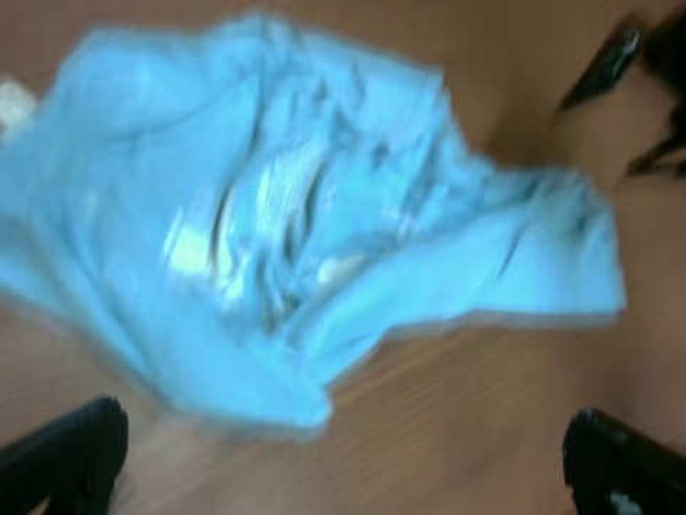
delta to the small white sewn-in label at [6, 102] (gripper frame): Left: 22 cm; up: 3 cm; forward: 24 cm
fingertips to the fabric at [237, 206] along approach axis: 26 cm
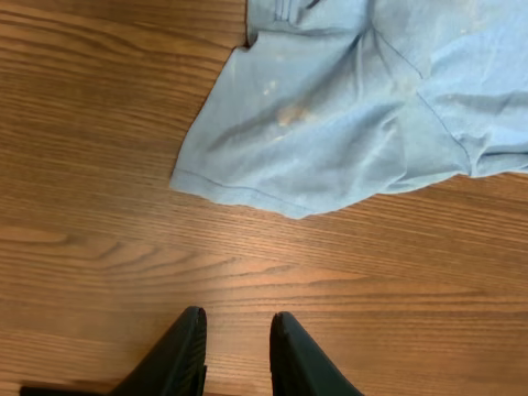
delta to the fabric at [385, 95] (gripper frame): Right: 10 cm; up: 3 cm; forward: 17 cm
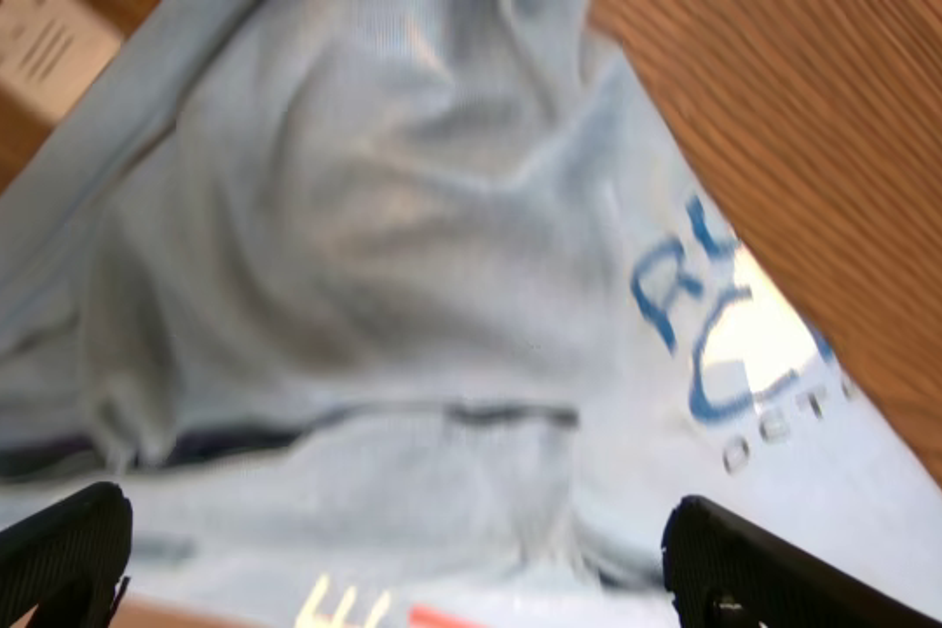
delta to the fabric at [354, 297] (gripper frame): Left: 1 cm; up: 0 cm; forward: 9 cm
